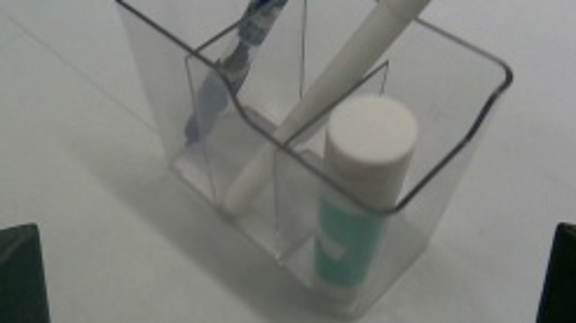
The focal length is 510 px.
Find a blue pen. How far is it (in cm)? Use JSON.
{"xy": [209, 108], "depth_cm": 18.1}
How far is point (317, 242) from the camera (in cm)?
18.7
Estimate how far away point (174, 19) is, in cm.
21.0
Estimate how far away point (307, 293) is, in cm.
22.6
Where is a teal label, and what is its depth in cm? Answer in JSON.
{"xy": [350, 230], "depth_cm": 16.3}
